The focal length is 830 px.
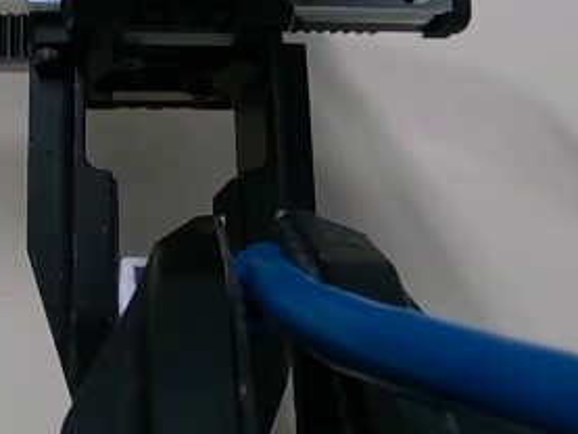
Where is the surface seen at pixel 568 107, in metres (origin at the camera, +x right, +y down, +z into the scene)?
(0.078, -0.031, 0.243)

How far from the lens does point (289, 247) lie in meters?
0.089

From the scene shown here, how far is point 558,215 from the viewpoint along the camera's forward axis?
8.52 inches

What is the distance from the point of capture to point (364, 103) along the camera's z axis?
8.91 inches

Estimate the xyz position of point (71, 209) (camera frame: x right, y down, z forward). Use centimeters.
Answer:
(-3.5, -0.1, 13.1)

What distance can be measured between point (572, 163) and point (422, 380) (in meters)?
0.182

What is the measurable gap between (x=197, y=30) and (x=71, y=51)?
0.069 ft

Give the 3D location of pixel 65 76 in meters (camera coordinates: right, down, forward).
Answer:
(-0.037, -0.023, 0.133)

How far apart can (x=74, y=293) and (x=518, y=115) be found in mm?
149

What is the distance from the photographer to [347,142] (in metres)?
0.216

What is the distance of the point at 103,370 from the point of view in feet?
0.231

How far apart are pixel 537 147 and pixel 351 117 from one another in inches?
1.99

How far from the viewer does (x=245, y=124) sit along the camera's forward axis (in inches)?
5.96

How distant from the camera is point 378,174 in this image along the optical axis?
0.696 ft

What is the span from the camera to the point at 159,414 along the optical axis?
0.205 ft

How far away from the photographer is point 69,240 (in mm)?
131
